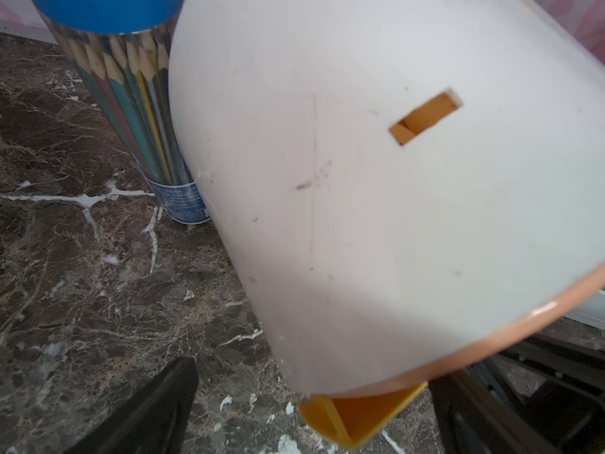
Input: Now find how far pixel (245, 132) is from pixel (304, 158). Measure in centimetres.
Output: 3.0 centimetres or so.
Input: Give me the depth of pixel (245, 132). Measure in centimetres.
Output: It's 10.5 centimetres away.
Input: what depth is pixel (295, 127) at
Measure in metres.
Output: Looks like 0.093 metres.
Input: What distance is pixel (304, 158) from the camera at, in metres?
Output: I'd say 0.092 metres.
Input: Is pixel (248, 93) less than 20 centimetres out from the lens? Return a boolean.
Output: true
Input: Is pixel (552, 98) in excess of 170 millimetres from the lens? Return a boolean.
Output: false
